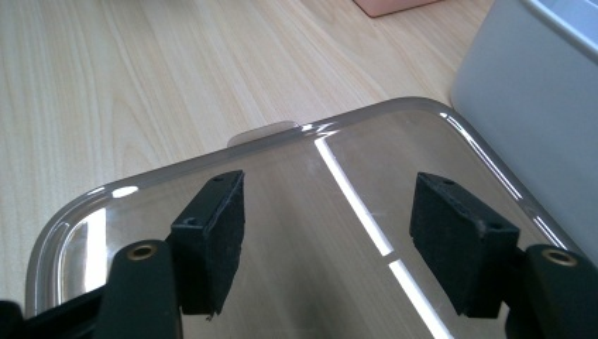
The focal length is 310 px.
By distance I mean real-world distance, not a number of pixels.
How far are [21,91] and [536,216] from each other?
1.039 ft

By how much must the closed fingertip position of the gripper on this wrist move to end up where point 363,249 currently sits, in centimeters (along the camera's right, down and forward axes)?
(2.3, 3.3, 3.9)

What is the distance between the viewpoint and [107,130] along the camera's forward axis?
0.184 metres

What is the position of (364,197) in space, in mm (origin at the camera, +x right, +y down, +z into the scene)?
(36, 15, 166)

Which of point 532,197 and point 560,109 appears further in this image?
point 532,197

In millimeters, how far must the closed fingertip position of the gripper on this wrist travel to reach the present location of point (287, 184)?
58

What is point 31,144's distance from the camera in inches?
6.99

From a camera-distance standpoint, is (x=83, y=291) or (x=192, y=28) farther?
(x=192, y=28)

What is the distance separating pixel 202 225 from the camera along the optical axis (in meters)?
0.066

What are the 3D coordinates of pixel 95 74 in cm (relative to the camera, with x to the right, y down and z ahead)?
(-14.0, -6.5, 20.9)

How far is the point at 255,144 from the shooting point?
17.8 cm

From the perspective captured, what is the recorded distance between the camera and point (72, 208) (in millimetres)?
156

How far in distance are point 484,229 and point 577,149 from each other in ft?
0.352

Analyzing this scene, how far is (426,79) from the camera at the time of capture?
8.48 inches

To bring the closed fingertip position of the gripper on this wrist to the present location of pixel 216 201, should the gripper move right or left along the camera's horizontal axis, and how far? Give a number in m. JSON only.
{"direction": "left", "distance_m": 0.030}

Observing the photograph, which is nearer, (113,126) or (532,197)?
(532,197)

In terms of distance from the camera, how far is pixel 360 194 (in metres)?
0.167

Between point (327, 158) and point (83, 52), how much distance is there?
193mm

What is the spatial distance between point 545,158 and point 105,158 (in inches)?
9.11

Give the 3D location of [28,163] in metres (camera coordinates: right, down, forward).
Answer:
(-0.152, -0.004, 0.171)

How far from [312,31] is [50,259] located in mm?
219

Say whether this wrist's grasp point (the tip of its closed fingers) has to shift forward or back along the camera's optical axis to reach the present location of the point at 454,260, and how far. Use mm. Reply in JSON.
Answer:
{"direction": "back", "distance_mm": 37}

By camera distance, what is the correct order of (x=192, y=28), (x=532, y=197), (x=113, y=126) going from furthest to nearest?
(x=192, y=28), (x=113, y=126), (x=532, y=197)

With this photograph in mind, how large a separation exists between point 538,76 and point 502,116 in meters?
0.028

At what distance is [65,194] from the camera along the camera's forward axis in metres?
0.162

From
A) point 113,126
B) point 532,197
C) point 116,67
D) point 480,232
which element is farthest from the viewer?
point 116,67

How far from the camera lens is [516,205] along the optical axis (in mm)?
164
